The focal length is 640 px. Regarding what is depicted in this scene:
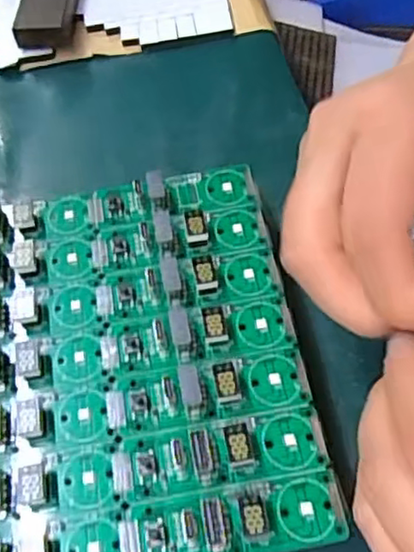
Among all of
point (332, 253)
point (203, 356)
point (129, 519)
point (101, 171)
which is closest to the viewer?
point (332, 253)

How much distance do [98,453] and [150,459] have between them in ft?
0.059

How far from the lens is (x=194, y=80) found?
361mm

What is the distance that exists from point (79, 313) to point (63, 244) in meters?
0.033

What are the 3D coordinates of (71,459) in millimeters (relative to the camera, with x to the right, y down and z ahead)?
(-47, 62, 227)

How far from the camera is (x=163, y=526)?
0.711 feet

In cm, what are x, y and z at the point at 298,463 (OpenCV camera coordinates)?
(3.0, 6.2, 22.4)

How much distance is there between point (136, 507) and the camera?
219 millimetres

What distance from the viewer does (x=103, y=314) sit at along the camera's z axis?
9.88 inches

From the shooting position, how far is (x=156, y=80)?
363mm

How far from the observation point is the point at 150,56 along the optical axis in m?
0.370

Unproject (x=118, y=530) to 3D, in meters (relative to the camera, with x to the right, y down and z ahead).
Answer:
(-0.029, 0.081, 0.216)

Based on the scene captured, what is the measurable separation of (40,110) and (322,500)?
10.12 inches

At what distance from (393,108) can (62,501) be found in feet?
0.535

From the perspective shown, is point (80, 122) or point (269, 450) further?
point (80, 122)

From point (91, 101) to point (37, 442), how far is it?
20.5 cm

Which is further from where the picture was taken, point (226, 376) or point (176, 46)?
point (176, 46)

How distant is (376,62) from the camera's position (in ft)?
3.084

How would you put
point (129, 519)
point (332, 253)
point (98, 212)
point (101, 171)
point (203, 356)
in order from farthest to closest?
1. point (101, 171)
2. point (98, 212)
3. point (203, 356)
4. point (129, 519)
5. point (332, 253)

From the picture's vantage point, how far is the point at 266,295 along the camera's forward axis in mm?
252

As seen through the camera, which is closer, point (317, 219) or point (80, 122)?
point (317, 219)

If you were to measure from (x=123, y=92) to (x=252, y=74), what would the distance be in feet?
0.248

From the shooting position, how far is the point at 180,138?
0.344 m
